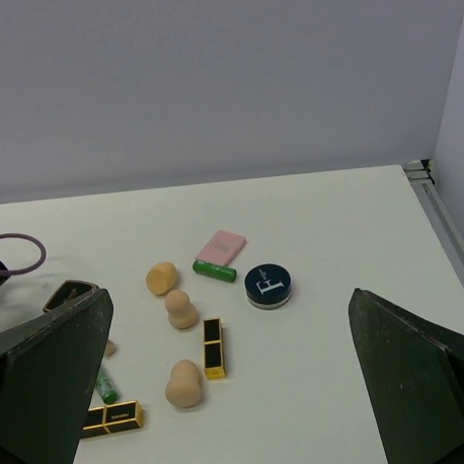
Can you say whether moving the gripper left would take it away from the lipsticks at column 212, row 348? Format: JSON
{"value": false}

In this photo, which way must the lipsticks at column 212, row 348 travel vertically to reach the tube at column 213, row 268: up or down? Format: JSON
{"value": "up"}

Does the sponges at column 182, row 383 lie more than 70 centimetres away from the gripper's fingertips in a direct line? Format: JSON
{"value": false}

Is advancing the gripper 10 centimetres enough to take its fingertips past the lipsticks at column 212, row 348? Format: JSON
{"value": false}

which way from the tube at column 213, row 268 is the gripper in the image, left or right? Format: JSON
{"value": "right"}

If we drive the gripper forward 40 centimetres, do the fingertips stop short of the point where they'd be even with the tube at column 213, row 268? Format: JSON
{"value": false}

